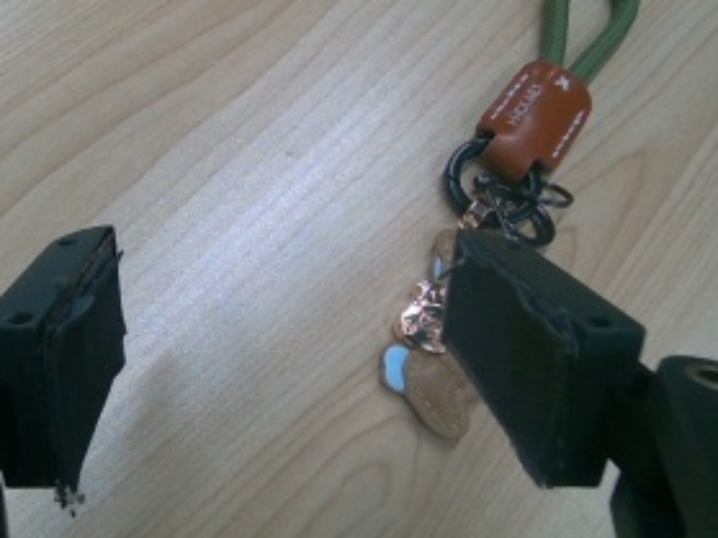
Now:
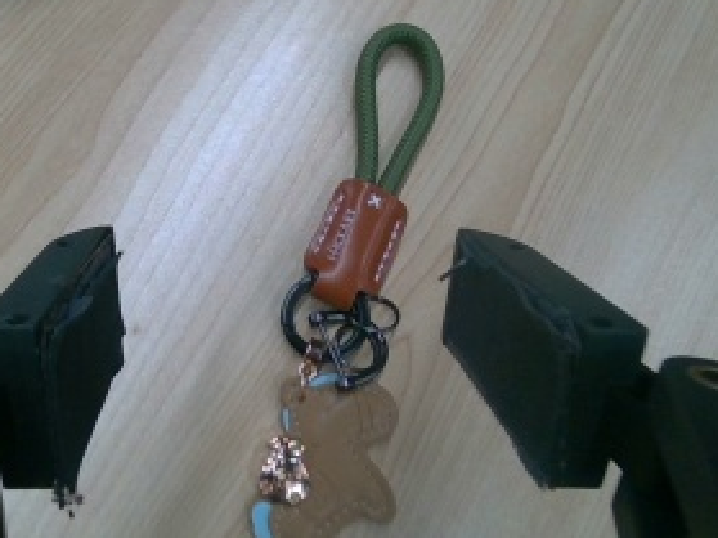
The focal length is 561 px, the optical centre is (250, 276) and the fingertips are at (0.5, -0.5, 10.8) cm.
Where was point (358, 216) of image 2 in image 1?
[543, 92]
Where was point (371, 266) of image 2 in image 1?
[551, 142]
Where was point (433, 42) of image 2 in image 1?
out of view
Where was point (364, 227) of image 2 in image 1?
[548, 104]
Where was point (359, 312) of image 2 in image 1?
[530, 184]
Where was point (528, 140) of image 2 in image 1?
out of view
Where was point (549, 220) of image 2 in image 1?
out of view
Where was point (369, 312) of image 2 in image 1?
[540, 188]
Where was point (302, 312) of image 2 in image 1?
[468, 174]
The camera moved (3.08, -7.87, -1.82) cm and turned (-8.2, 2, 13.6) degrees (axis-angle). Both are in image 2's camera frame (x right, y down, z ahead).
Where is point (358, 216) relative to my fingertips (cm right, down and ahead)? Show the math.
In image 1: (543, 92)
Lens distortion: small
Corrected for the turn = (543, 92) rotated by (8.2, -2, -13.6) degrees = (474, -64)
Parallax in y = -64 − 216 = -280 px
Pixels from centre = -64 − 276 = -340 px
Depth = (focal length × move down − pixels from centre × move ahead) / parallax = (561 × (-7.87) − (-340) × (-1.82)) / (-280) = (-4415.07 − 618.8) / (-280) = -5033.87 / (-280) = 18.0 cm
Right of the camera = (x − centre x) × depth / focal length = (358 − 250) × 18.0 / 561 = 3.5 cm
Down from the camera = (y − centre y) × depth / focal length = (216 − 276) × 18.0 / 561 = -1.9 cm
Offset = (right, down, depth) − fingertips = (3.5, -1.9, 18.0) − (0.5, -0.5, 10.8) = (3.0, -1.4, 7.2) cm
Is that point where the fingertips would close? no
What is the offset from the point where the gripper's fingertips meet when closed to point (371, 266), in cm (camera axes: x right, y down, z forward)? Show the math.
In image 1: (551, 142)
Lens distortion: small
Corrected for the turn = (551, 142) rotated by (8.2, -2, -13.6) degrees = (491, -11)
Parallax in y = -11 − 266 = -277 px
Pixels from centre = -11 − 276 = -287 px
Depth = (focal length × move down − pixels from centre × move ahead) / parallax = (561 × (-7.87) − (-287) × (-1.82)) / (-277) = (-4415.07 − 522.34) / (-277) = -4937.41 / (-277) = 17.8 cm
Right of the camera = (x − centre x) × depth / focal length = (371 − 250) × 17.8 / 561 = 3.8 cm
Down from the camera = (y − centre y) × depth / focal length = (266 − 276) × 17.8 / 561 = -0.3 cm
Offset = (right, down, depth) − fingertips = (3.8, -0.3, 17.8) − (0.5, -0.5, 10.8) = (3.3, 0.2, 7.0) cm
Is that point where the fingertips would close? no
